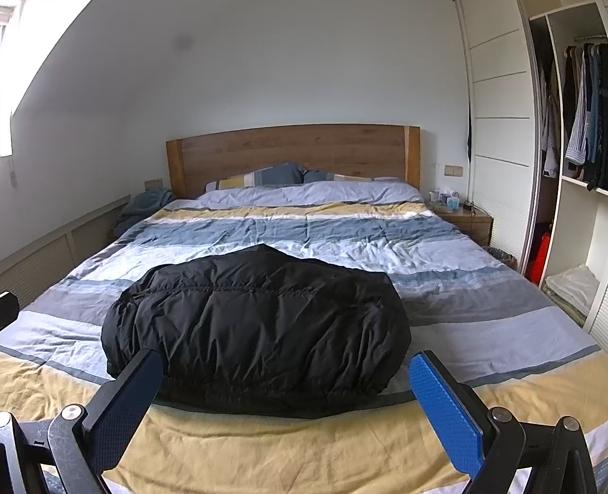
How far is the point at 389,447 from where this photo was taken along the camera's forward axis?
323mm

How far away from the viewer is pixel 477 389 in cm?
39.1

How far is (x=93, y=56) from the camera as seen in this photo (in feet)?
4.28

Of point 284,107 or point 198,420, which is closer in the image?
point 198,420

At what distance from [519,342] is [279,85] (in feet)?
6.53

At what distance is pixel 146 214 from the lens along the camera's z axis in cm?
175.5

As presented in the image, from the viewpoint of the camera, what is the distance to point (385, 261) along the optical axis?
0.90m

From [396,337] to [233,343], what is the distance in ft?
0.78

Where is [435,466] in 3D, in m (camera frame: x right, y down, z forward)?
(0.186, 0.290, 0.279)

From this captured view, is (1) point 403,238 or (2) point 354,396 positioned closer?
(2) point 354,396

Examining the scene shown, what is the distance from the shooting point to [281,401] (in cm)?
37.0

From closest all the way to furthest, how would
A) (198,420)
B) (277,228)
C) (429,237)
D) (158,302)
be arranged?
(198,420)
(158,302)
(429,237)
(277,228)

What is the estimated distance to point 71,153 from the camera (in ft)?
4.32

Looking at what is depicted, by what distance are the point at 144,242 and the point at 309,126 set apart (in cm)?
132.0

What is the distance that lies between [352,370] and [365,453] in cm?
12.4

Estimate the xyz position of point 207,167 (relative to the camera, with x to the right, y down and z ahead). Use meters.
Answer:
(-0.686, -0.577, 1.954)

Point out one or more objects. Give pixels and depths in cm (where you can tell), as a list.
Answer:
- black puffy jacket (257, 327): 39.5 cm
- bed (280, 455): 32.0 cm
- wooden headboard (295, 153): 193.7 cm
- bedside table (465, 217): 173.6 cm
- open wardrobe (583, 134)

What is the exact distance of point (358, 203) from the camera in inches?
64.22
